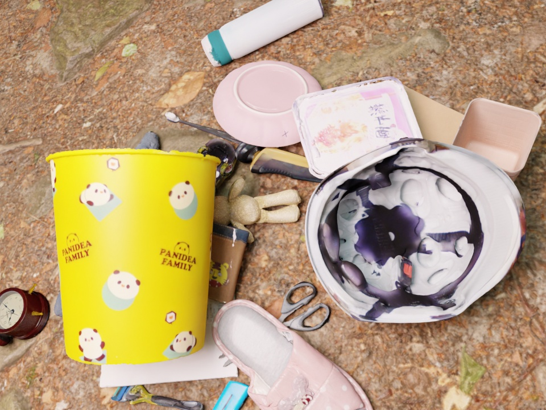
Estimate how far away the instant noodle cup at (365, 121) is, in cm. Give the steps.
Edge pixels: (300, 142), (410, 101)
Physical size across the view ≈ 17.6 cm
Size in pixels = sqrt((410 - 300)^2 + (142 - 101)^2) = 117 px
Focal length ≈ 520 px
Distance = focal length * physical size / size in pixels = 520 * 17.6 / 117 = 78.2 cm
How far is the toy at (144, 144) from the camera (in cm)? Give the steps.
Edge pixels: (156, 133), (54, 308)
Physical size across the view ≈ 33.8 cm
Size in pixels = sqrt((156 - 54)^2 + (308 - 133)^2) = 203 px
Distance = focal length * physical size / size in pixels = 520 * 33.8 / 203 = 86.6 cm
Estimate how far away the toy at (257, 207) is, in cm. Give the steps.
Edge pixels: (214, 211), (300, 211)
Physical size across the view ≈ 13.6 cm
Size in pixels = 300 - 214 = 86 px
Distance = focal length * physical size / size in pixels = 520 * 13.6 / 86 = 82.2 cm
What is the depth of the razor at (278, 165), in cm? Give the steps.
Edge pixels: (236, 148), (321, 180)
Physical size across the view ≈ 14.6 cm
Size in pixels = sqrt((321 - 236)^2 + (180 - 148)^2) = 91 px
Distance = focal length * physical size / size in pixels = 520 * 14.6 / 91 = 83.4 cm
